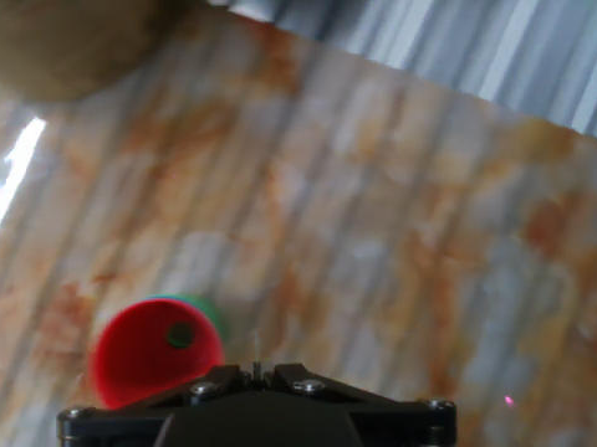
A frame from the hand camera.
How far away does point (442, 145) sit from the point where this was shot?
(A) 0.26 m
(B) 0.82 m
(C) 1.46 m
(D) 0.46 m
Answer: (D) 0.46 m
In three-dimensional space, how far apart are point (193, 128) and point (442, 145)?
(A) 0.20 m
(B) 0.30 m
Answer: (A) 0.20 m
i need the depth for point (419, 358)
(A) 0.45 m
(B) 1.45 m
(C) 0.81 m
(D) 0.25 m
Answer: (A) 0.45 m
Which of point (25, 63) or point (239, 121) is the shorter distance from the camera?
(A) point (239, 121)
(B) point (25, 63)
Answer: (B) point (25, 63)
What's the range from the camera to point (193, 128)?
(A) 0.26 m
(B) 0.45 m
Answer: (B) 0.45 m
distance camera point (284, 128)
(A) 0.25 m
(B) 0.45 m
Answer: (B) 0.45 m
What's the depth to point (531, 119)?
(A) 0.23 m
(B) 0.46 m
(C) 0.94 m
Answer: (B) 0.46 m
